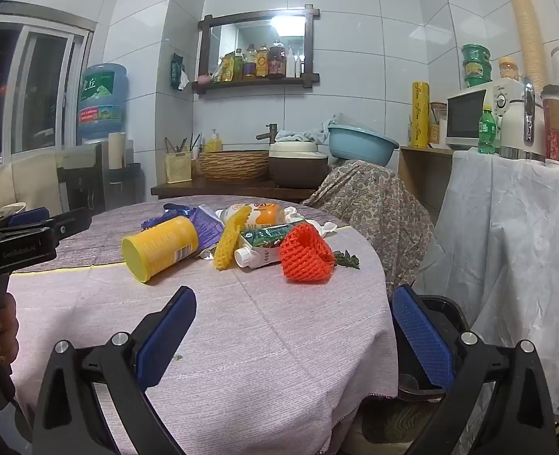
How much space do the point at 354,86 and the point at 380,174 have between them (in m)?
0.66

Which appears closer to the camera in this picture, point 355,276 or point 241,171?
point 355,276

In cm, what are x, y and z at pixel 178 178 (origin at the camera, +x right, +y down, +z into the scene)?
(-53.2, -25.2, 118.6)

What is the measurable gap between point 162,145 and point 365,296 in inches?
48.03

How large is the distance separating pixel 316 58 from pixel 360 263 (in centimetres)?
130.3

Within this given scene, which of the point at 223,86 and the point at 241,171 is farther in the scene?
the point at 223,86

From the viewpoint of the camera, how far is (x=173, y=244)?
337mm

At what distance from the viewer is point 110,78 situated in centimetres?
79.9

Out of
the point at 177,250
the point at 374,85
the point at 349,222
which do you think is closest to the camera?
the point at 177,250

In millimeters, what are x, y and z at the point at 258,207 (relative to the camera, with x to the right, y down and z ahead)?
(-39, -36, 442)

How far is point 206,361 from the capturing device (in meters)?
0.20

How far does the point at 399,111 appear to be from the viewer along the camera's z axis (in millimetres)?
1184

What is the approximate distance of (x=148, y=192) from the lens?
1.15 meters

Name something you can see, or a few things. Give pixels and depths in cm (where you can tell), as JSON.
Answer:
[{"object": "yellow can", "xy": [159, 247], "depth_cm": 31.6}, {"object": "dark bin", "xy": [411, 356]}, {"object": "microwave", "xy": [472, 118], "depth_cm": 62.3}, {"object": "cloth-covered counter", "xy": [531, 239]}, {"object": "red foam net", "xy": [306, 253]}]

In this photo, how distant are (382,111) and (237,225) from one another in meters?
1.26

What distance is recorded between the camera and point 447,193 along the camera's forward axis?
2.221ft

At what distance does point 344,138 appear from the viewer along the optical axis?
3.192 ft

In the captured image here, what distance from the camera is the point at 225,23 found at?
1.12m
